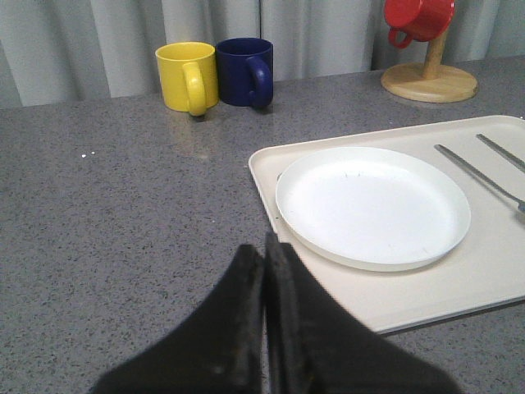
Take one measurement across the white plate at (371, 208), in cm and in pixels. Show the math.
Physical size ≈ 18.2 cm
Opposite edges: (276, 193), (469, 225)
Size in the image = √((469 − 276)² + (225 − 193)²) = 196 px
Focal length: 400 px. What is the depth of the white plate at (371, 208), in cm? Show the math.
Depth = focal length × physical size ÷ size in the image = 400 × 18.2 ÷ 196 = 37.1 cm
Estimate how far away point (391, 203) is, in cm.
41.3
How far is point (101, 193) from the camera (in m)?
0.447
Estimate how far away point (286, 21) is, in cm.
66.4
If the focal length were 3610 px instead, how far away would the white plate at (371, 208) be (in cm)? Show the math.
Depth = focal length × physical size ÷ size in the image = 3610 × 18.2 ÷ 196 = 335.2 cm
